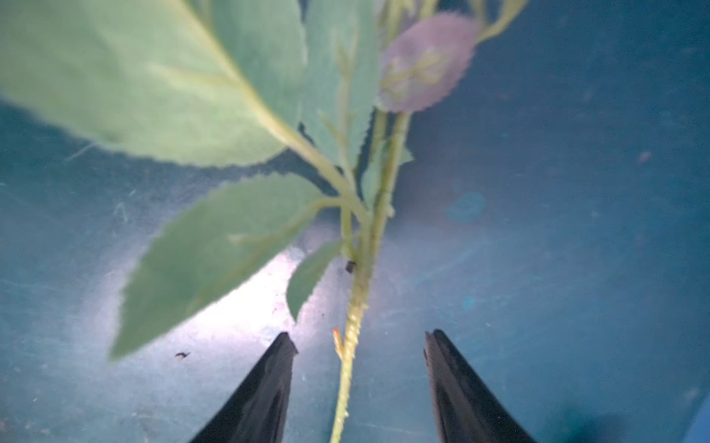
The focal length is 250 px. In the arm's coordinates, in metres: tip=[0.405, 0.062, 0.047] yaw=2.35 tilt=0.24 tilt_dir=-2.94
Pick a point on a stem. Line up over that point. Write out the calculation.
Stem: at (357, 299)
Going straight down, the gripper lands at: (346, 300)
Error right in the picture ≈ 0.006 m
Error up in the picture ≈ 0.000 m
Picture right, in the arm's axes = (cos(yaw), sin(yaw)) = (cos(2.35), sin(2.35)) = (-0.703, 0.711)
Picture up, in the arm's axes = (-sin(yaw), cos(yaw)) = (-0.711, -0.703)
Move = error right × picture right + error up × picture up = 0.006 × (-0.703, 0.711) + 0.000 × (-0.711, -0.703) = (-0.004, 0.004) m
New position = tip + move = (0.405, 0.062) + (-0.004, 0.004) = (0.401, 0.066) m
Distance to move = √((-0.004)² + 0.004²) = 0.006 m
Lined up before moving (within 0.02 m)? 0.006 < 0.02, so yes
